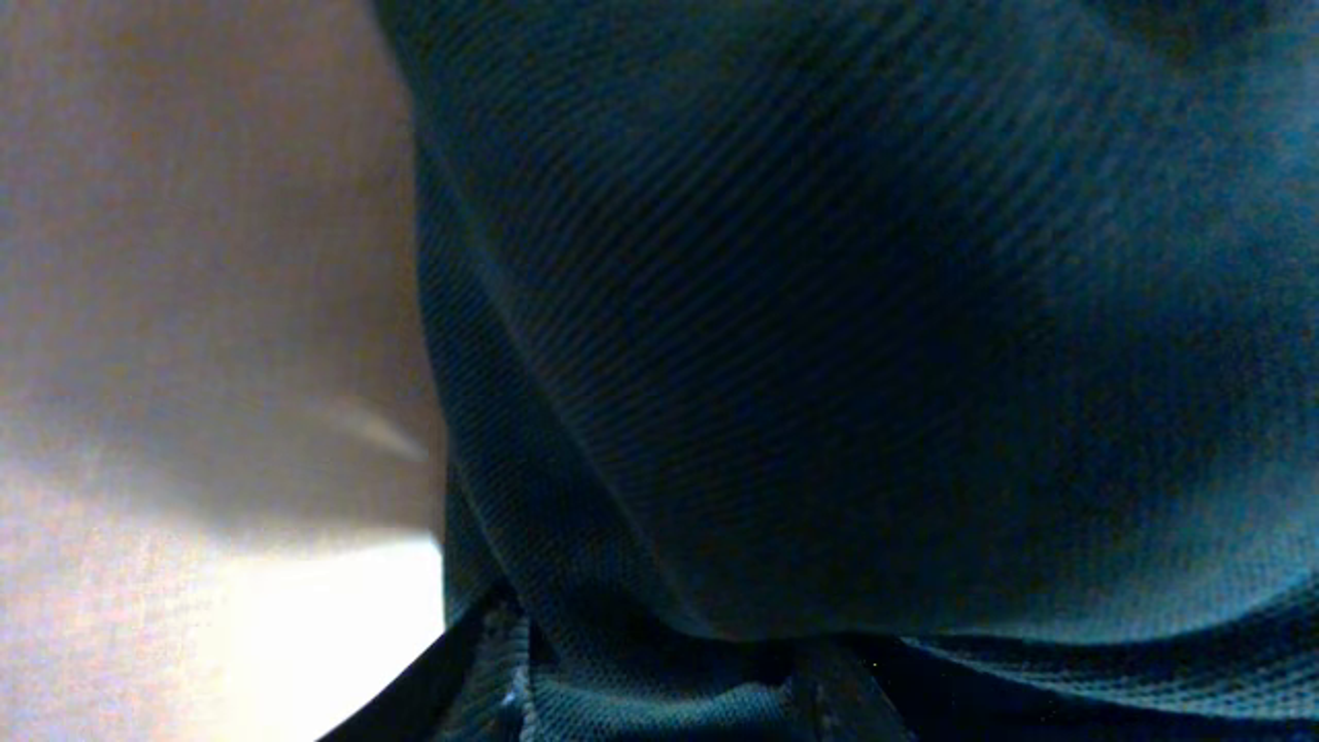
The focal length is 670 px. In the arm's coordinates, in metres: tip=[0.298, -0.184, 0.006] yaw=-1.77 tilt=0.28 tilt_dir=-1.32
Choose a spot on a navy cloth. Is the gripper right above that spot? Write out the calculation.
Navy cloth: at (872, 254)
Spot straight below the gripper: (656, 608)
Error right in the image ≈ 0.017 m
Error up in the image ≈ 0.052 m
Image right, in the arm's axes = (cos(yaw), sin(yaw)) = (cos(-1.77), sin(-1.77)) = (-0.198, -0.980)
Image up, in the arm's axes = (-sin(yaw), cos(yaw)) = (0.980, -0.198)
Move = error right × image right + error up × image up = 0.017 × (-0.198, -0.980) + 0.052 × (0.980, -0.198) = (0.048, -0.027) m
Target = tip + move = (0.298, -0.184) + (0.048, -0.027) = (0.346, -0.211) m
Length of the move = √(0.048² + (-0.027)²) = 0.055 m
Lined up (within 0.02 m)? 0.055 ≥ 0.02, so no
